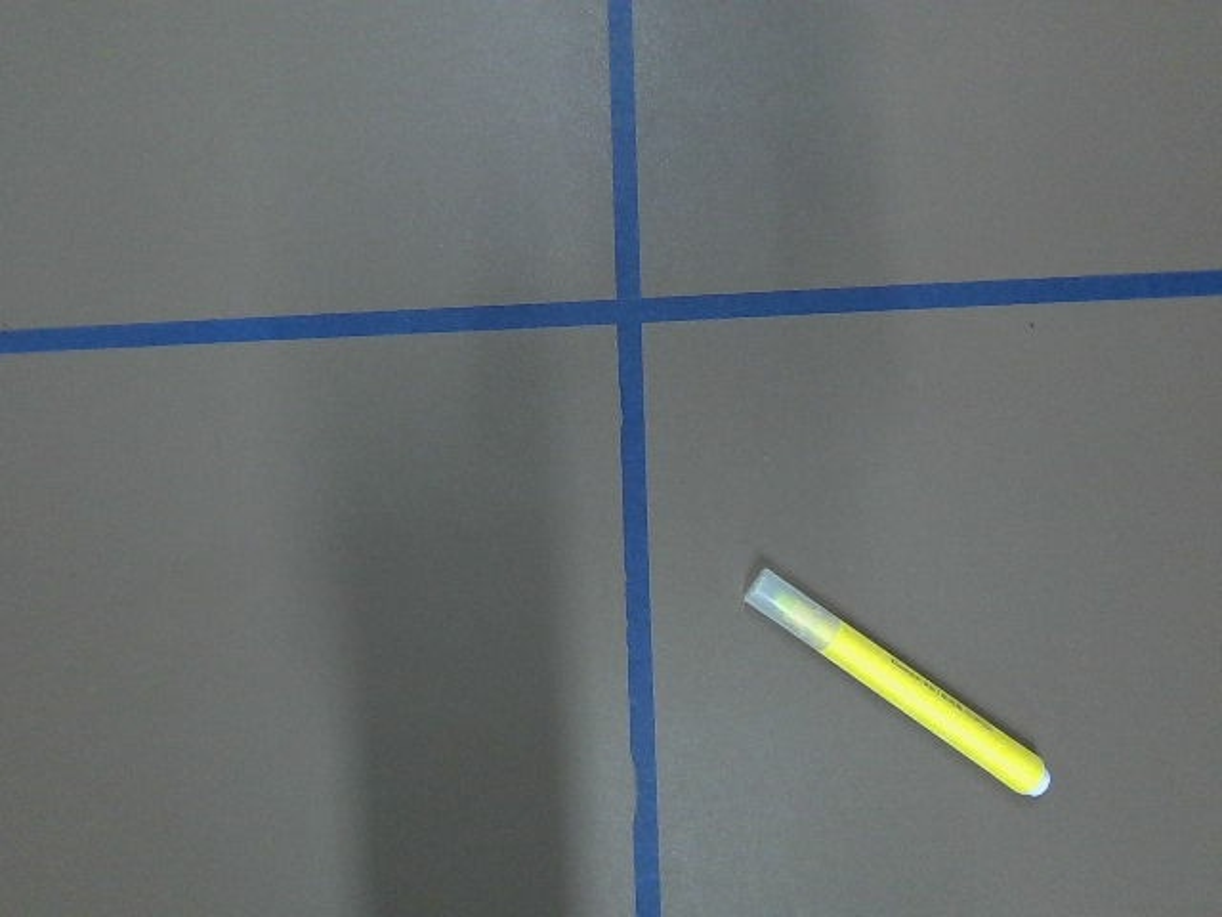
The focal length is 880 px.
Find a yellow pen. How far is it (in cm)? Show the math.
Position in the image: (898, 684)
Edge pixels: (754, 582), (1047, 787)
Apparent span = √((1047 - 754)² + (787 - 582)²) = 358 px
Real span ≈ 13.6 cm
Distance from the camera = focal length · real span / apparent span = 880 · 13.6 / 358 = 33.4 cm
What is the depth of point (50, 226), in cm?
37.7
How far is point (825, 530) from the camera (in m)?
0.354
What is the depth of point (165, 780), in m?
0.369
